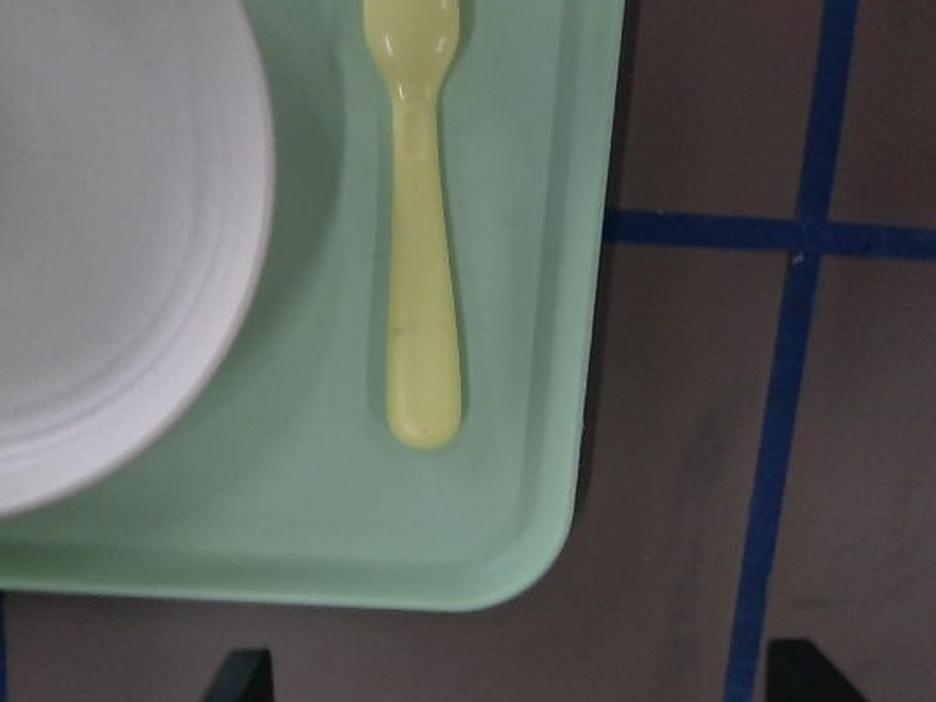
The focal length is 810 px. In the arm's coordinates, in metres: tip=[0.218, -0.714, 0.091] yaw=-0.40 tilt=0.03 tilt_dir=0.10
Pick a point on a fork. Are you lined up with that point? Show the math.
Fork: pixel (419, 213)
Where the gripper would land: (487, 536)
Error right in the picture ~ -0.018 m
Error up in the picture ~ 0.097 m
Picture right, in the arm's axes = (cos(yaw), sin(yaw)) = (cos(-0.40), sin(-0.40)) = (0.921, -0.389)
Picture up, in the arm's axes = (-sin(yaw), cos(yaw)) = (0.389, 0.921)
Move = error right * picture right + error up * picture up = -0.018 * (0.921, -0.389) + 0.097 * (0.389, 0.921) = (0.021, 0.096) m
New position = tip + move = (0.218, -0.714) + (0.021, 0.096) = (0.239, -0.618) m
Distance to move = sqrt(0.021**2 + 0.096**2) = 0.098 m
Lined up (within 0.02 m)? 0.098 >= 0.02, so no
